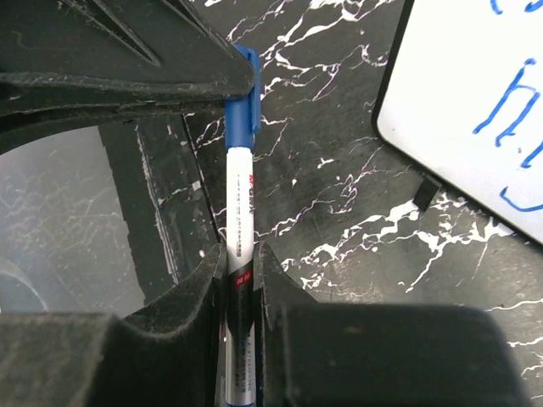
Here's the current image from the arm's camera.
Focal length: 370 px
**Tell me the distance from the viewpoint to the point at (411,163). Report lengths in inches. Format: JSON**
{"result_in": 12.4}

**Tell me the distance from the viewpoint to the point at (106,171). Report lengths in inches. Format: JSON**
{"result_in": 18.3}

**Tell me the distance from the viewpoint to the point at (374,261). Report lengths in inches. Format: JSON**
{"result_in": 12.7}

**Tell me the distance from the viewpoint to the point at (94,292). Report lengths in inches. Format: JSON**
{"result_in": 18.0}

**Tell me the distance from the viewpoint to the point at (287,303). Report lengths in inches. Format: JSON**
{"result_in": 3.3}

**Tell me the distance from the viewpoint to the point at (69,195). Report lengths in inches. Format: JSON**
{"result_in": 19.4}

